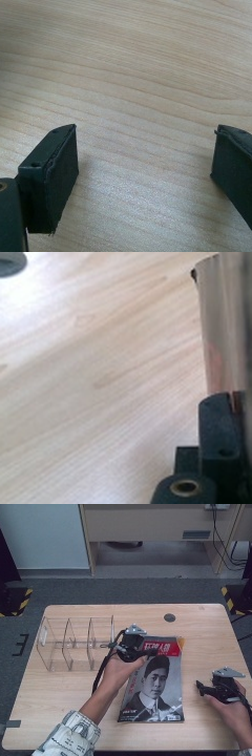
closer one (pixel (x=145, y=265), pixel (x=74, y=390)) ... Pixel (x=74, y=390)
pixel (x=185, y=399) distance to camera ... 29.4 centimetres
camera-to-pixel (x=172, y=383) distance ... 30.3 centimetres
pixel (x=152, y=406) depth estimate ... 28.7 centimetres
